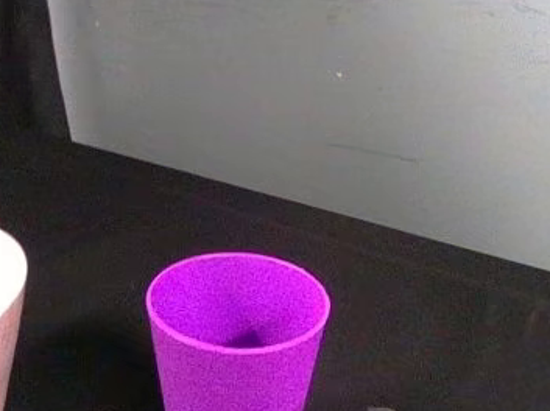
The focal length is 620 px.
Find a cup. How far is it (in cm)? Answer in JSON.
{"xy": [237, 318], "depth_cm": 25.7}
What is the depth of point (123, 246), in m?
0.434
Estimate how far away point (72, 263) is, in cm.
41.6
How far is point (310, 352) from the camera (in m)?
0.205
